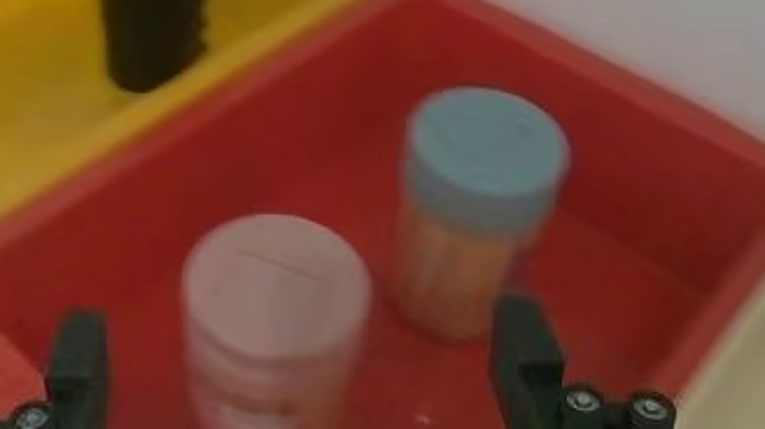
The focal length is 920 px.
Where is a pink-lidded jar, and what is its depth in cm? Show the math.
Location: (274, 283)
Opposite edges: (187, 353), (358, 353)
Apparent span = 358 - 187 = 171 px
Actual span ≈ 4.6 cm
Depth = focal length × actual span / apparent span = 920 × 4.6 / 171 = 24.7 cm
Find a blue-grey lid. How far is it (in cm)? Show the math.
Location: (486, 155)
Opposite edges: (410, 143), (561, 181)
Apparent span = √((561 - 410)² + (181 - 143)²) = 156 px
Actual span ≈ 4.7 cm
Depth = focal length × actual span / apparent span = 920 × 4.7 / 156 = 27.7 cm
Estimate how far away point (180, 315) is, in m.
0.340
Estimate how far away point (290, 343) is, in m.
0.234
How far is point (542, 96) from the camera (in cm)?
37.3
